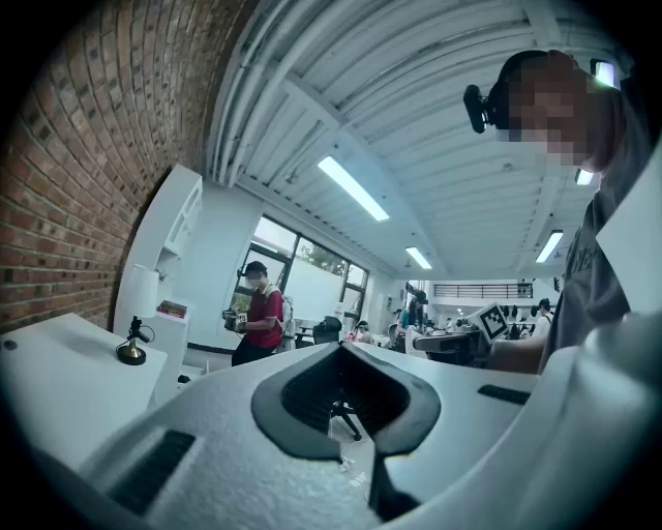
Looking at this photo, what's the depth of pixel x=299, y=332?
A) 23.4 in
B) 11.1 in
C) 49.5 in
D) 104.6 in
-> D)
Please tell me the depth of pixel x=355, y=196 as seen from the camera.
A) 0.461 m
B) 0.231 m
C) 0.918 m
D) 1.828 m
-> D)
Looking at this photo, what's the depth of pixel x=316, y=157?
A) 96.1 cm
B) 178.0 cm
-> B)
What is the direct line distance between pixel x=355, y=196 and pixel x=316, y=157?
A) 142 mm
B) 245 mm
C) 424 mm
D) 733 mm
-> D)
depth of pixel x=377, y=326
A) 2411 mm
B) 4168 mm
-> B)
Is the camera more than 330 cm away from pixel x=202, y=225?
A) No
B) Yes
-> A)
